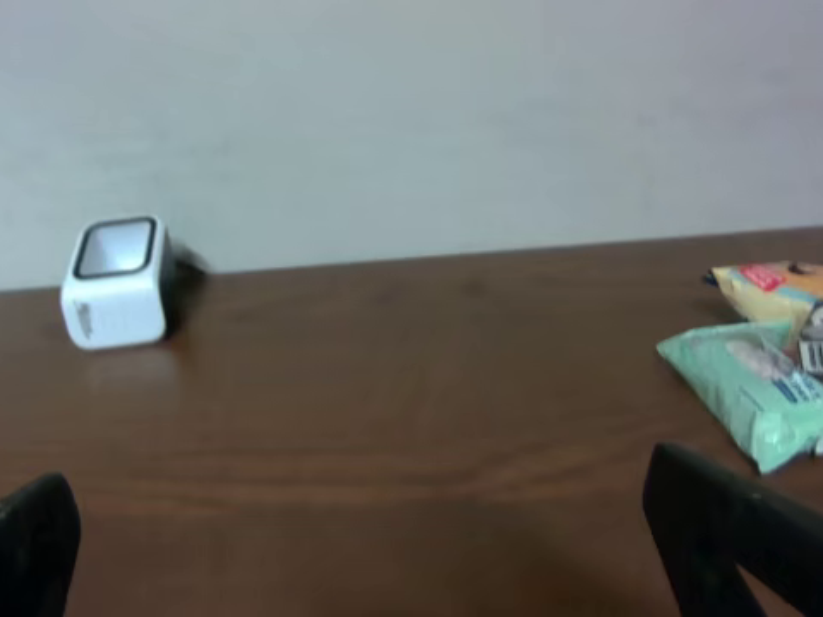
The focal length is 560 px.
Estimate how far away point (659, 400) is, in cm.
37.8
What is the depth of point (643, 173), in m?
0.565
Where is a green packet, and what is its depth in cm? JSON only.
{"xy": [786, 419], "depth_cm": 31.3}
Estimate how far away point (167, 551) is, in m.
0.307
